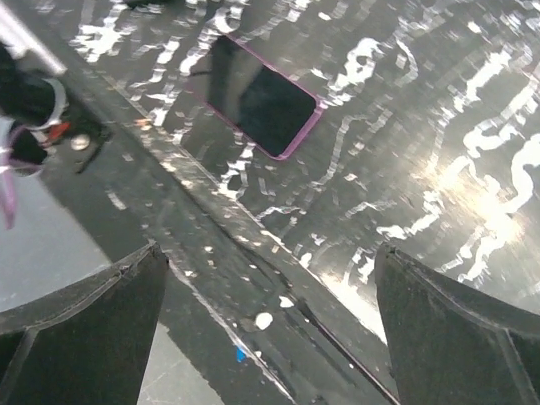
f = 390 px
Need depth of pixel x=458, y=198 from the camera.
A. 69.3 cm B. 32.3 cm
B
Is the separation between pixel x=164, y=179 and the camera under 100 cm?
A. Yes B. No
A
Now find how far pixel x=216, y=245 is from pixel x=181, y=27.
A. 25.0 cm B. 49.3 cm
A
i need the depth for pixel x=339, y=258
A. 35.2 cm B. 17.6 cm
A
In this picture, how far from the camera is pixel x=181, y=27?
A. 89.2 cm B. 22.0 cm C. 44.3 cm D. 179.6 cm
C
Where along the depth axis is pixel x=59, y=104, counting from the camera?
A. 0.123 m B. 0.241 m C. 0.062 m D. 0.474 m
D
